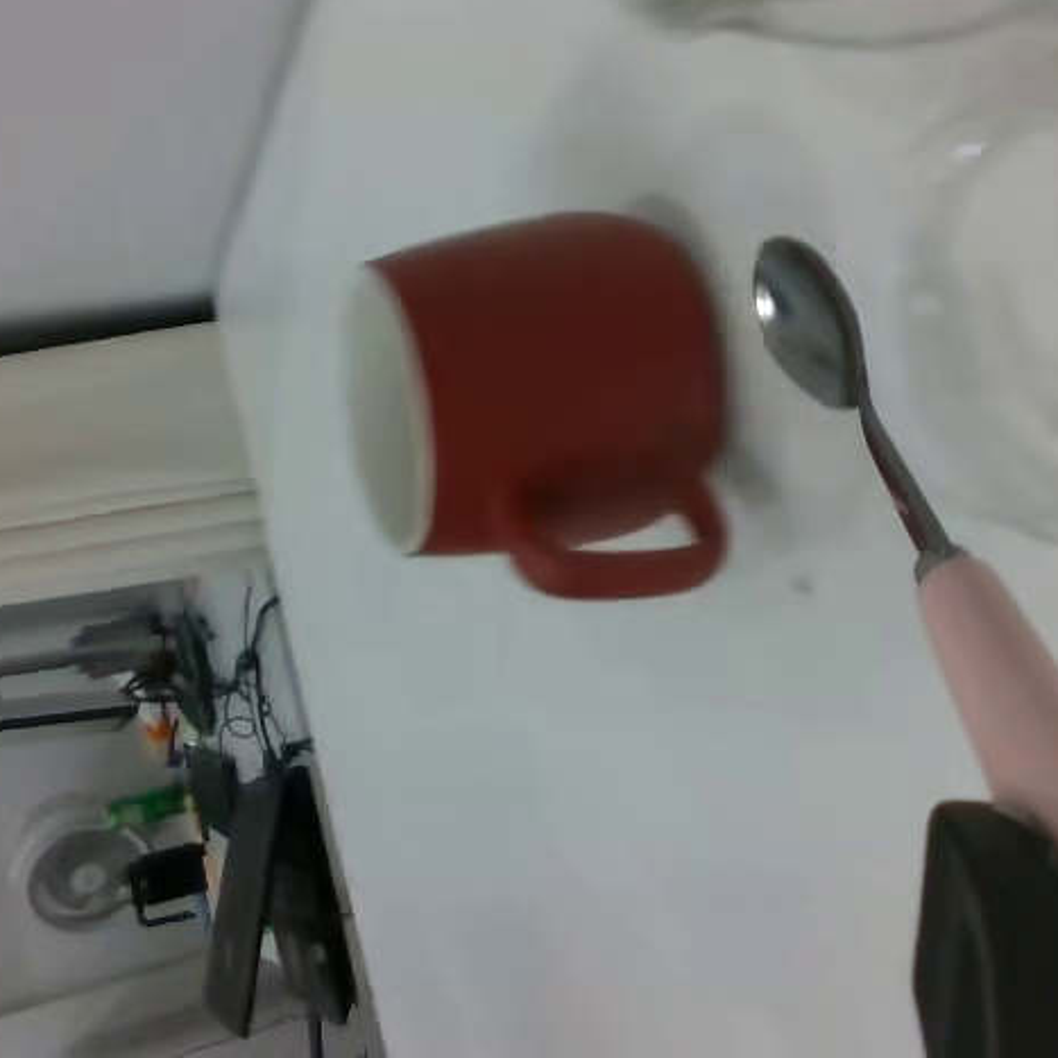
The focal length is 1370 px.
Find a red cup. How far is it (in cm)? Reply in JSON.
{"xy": [538, 372], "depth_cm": 34.7}
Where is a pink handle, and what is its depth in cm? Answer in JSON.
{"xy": [1047, 762], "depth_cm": 12.1}
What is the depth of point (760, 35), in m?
0.34
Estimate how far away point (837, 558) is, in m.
0.35
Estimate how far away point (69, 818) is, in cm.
285.9
